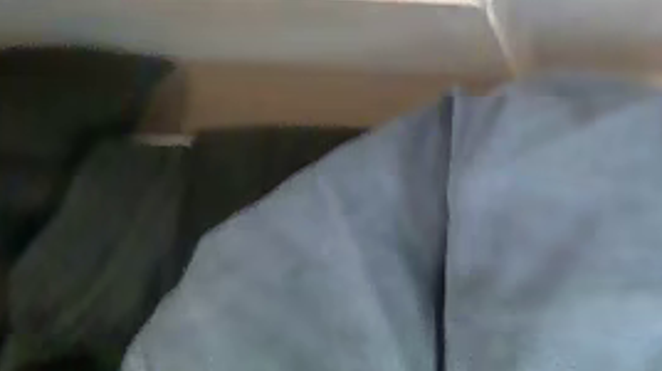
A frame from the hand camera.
Where along the depth axis is the spot at (403,186), counting from the camera? A rough figure will do. Write numbers in words.
Eight inches
Which is nearest the camera out of the spot at (603,162) and the spot at (154,199)?
The spot at (603,162)
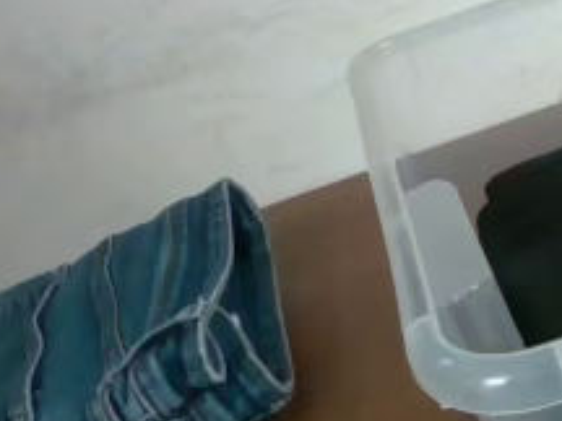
Where along the depth axis is the spot at (310,144), counting from the camera? A rough figure will do. Write numbers in words.
Twenty-five inches
Which is nearest the camera out of the spot at (511,235) and the spot at (167,201)?
The spot at (511,235)
